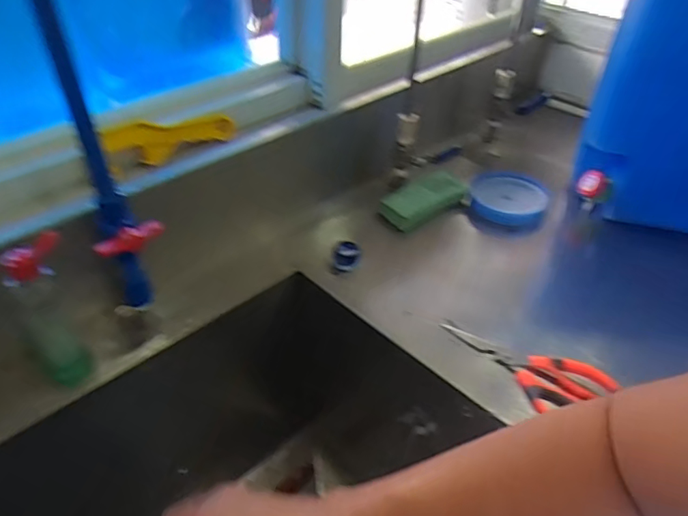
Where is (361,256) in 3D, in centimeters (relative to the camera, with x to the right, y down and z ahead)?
(2.4, -0.1, 73.6)

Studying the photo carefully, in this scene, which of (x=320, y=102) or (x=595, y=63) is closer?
(x=320, y=102)

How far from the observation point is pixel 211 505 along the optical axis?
1.137 ft

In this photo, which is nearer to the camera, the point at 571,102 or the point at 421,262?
the point at 421,262

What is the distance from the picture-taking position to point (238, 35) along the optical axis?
873mm

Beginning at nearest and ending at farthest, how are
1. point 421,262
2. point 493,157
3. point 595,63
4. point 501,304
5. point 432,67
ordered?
point 501,304
point 421,262
point 432,67
point 493,157
point 595,63

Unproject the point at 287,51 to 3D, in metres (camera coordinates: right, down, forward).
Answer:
(-0.087, -0.318, 0.818)

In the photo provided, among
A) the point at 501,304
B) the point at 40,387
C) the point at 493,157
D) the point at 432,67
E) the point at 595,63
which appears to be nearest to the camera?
the point at 40,387

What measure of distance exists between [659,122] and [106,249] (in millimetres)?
714

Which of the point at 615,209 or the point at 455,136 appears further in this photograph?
the point at 455,136

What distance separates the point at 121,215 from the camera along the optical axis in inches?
21.28

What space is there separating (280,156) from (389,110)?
0.602ft

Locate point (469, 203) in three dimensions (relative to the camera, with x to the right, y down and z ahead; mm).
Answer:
(200, -88, 847)

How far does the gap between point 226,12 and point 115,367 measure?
56.9cm

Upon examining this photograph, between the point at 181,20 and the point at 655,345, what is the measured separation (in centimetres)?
81.3

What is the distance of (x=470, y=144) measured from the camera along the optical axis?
1.040m

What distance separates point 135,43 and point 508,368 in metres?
0.713

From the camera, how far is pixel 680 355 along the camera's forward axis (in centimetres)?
64.5

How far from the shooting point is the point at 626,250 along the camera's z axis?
2.616 ft

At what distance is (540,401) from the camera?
1.874 feet

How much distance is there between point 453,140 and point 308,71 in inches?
13.76

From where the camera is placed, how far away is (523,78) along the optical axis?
108.7 centimetres

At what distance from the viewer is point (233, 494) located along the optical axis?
0.351 meters
